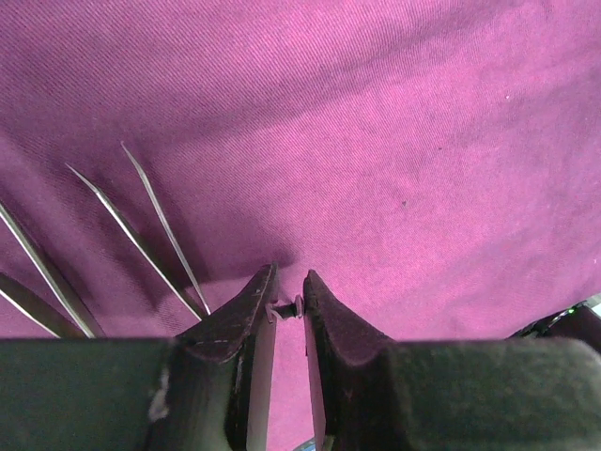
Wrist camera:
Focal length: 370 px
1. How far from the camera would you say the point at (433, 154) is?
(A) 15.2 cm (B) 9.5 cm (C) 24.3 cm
(A)
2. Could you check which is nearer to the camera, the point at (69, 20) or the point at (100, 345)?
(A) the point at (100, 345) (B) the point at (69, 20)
(A)
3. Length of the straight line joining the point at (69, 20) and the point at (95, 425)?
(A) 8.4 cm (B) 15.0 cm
(A)
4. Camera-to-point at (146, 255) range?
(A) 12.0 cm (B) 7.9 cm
(A)
